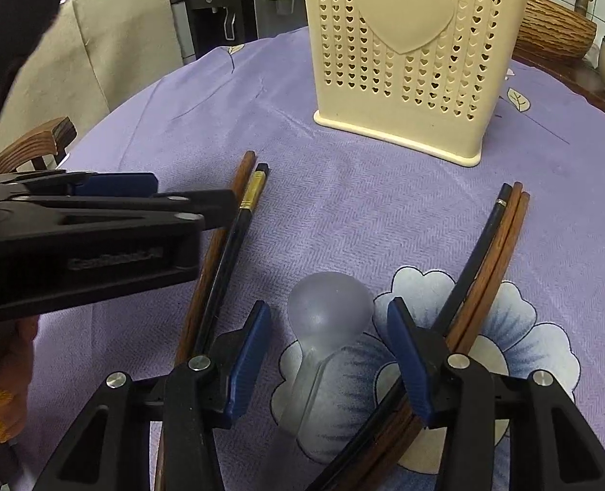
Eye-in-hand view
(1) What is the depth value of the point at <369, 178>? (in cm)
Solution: About 17.7cm.
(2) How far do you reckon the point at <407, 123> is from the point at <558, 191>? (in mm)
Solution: About 127mm.
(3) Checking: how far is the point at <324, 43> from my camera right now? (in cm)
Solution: About 16.2cm.
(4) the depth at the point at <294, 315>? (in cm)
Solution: About 12.6cm.
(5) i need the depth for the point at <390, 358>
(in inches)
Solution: About 4.4in.
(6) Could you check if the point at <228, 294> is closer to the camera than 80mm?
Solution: Nope.
